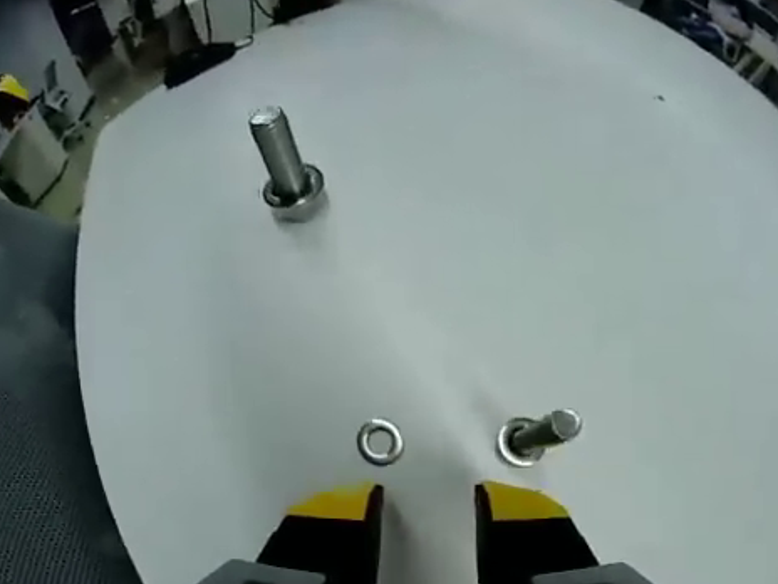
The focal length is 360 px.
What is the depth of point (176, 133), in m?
0.255
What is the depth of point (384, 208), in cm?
19.0
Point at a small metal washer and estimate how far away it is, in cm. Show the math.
Pixel: (378, 423)
Opposite edges: (357, 442), (403, 442)
Size in pixels = 403 - 357 = 46 px
Real size ≈ 1.9 cm
Distance = focal length × real size / size in pixels = 360 × 1.9 / 46 = 14.9 cm
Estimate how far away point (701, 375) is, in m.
0.144
